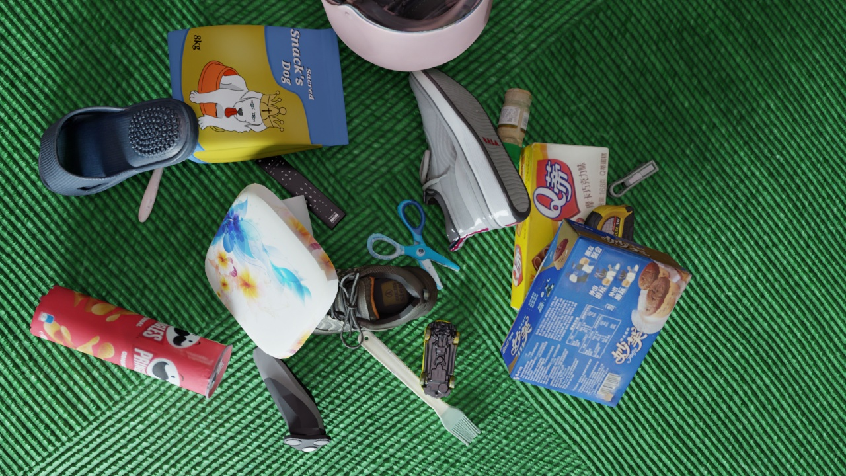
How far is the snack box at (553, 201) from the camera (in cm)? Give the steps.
Opposite edges: (530, 144), (517, 309)
Real size parallel to the image plane ≈ 22.9 cm
Apparent size = √((530 − 517)² + (309 − 144)²) = 166 px
Focal length ≈ 610 px
Distance = focal length × real size / apparent size = 610 × 22.9 / 166 = 84.2 cm
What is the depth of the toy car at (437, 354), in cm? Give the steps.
Opposite edges: (443, 320), (436, 398)
Real size parallel to the image plane ≈ 10.7 cm
Apparent size = √((443 − 436)² + (398 − 320)²) = 78 px
Distance = focal length × real size / apparent size = 610 × 10.7 / 78 = 83.7 cm
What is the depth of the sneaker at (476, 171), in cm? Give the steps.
Opposite edges: (414, 71), (494, 229)
Real size parallel to the image plane ≈ 23.8 cm
Apparent size = √((494 − 414)² + (229 − 71)²) = 177 px
Distance = focal length × real size / apparent size = 610 × 23.8 / 177 = 82.0 cm
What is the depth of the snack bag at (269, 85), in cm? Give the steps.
Opposite edges: (171, 93), (343, 93)
Real size parallel to the image plane ≈ 22.0 cm
Apparent size = 343 − 171 = 172 px
Distance = focal length × real size / apparent size = 610 × 22.0 / 172 = 78.0 cm
